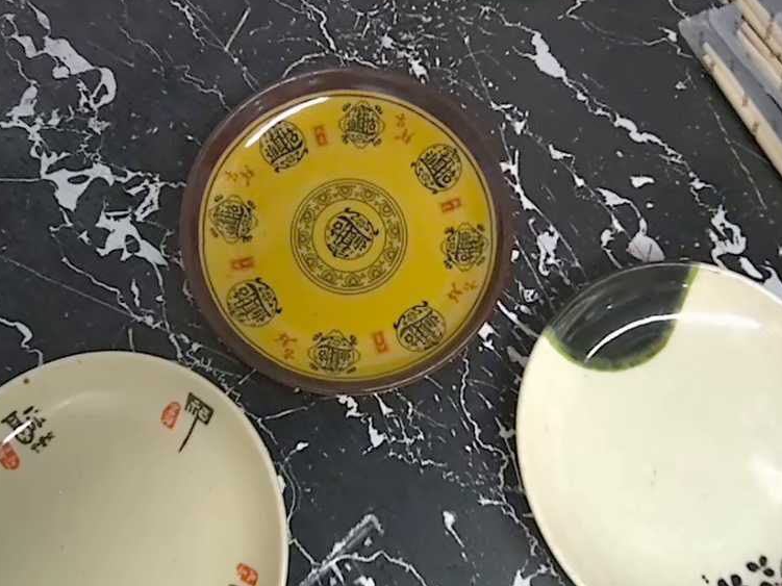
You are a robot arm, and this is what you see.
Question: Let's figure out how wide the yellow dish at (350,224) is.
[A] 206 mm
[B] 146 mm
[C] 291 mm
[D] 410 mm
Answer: B

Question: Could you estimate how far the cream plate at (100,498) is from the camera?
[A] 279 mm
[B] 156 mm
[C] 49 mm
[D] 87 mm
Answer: A

